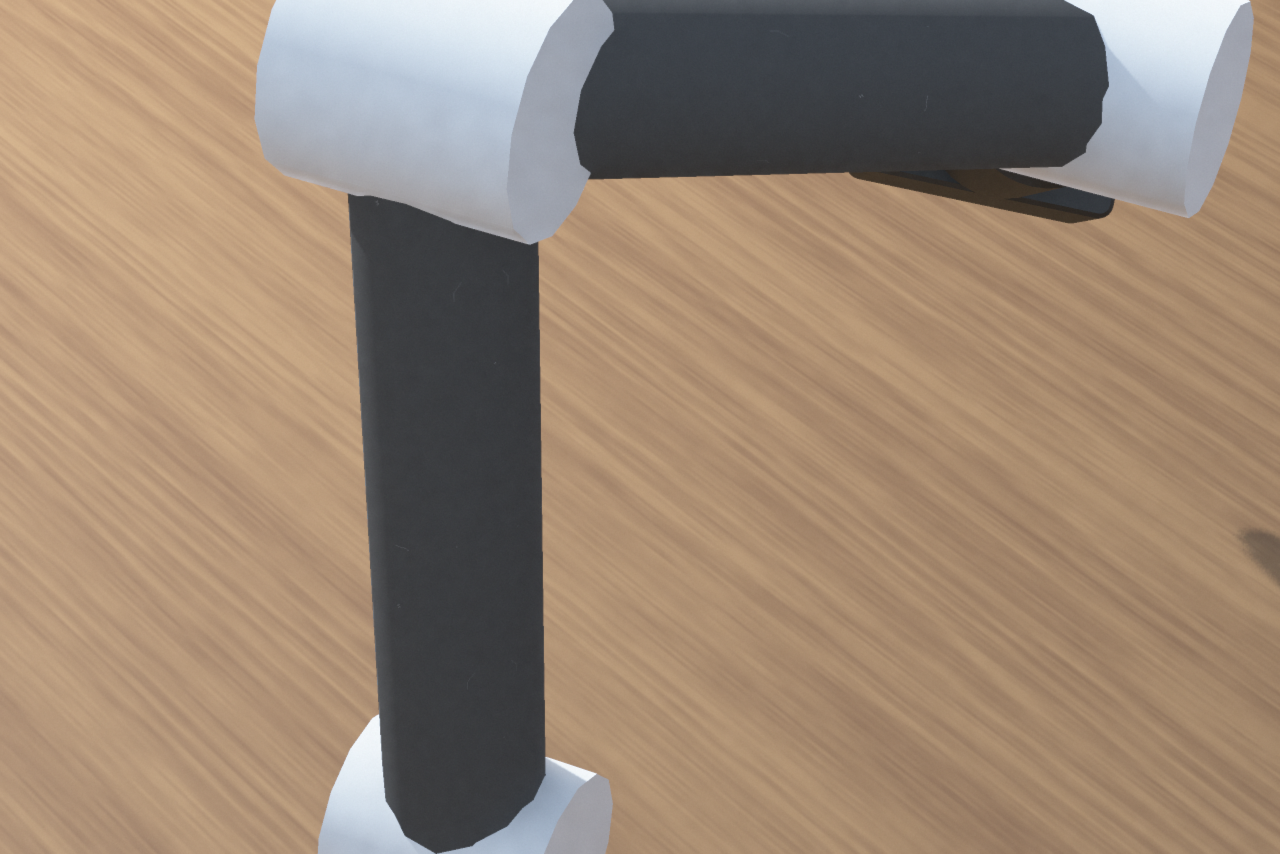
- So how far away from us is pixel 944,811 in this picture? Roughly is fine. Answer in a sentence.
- I'd say 1.17 meters.
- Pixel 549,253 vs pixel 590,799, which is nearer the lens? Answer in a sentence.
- Pixel 590,799 is nearer.
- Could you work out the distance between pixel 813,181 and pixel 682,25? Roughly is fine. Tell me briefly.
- Best guess: 0.62 meters.
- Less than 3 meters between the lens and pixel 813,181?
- yes
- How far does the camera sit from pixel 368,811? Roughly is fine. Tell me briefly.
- Close to 0.98 meters.
